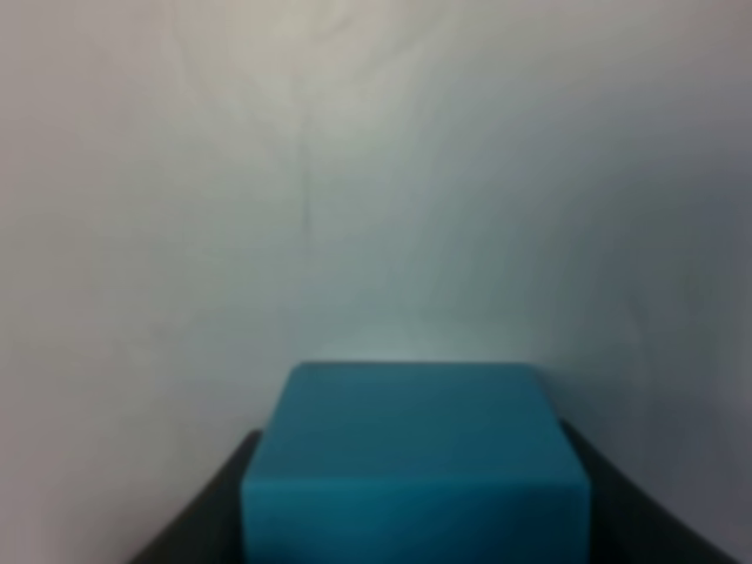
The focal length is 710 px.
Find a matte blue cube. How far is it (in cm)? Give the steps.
Location: (384, 463)
Edge pixels: (252, 463), (578, 463)
Size in the image = 578 - 252 = 326 px
Actual size ≈ 4.1 cm
Depth = focal length * actual size / size in the image = 710 * 4.1 / 326 = 8.9 cm
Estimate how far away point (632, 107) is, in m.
0.105
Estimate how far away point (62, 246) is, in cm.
11.6
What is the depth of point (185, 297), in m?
0.117
